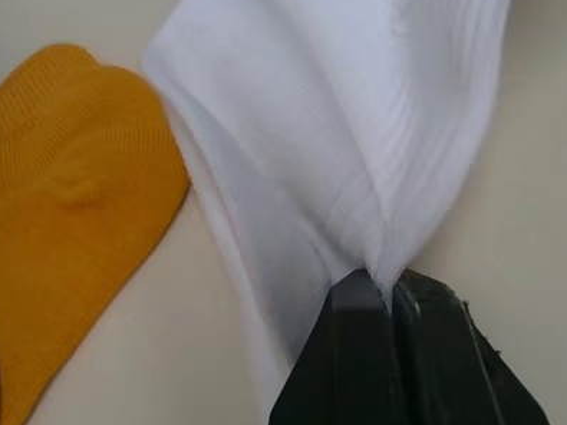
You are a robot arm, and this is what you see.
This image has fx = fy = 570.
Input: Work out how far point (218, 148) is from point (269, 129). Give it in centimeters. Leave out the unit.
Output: 1.0
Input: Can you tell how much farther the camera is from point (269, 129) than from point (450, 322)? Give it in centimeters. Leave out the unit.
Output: 3.7
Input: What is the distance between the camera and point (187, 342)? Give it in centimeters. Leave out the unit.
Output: 11.0
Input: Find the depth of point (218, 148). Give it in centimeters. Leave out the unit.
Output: 11.0
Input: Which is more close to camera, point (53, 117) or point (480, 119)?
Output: point (480, 119)
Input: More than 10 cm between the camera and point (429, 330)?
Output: nope
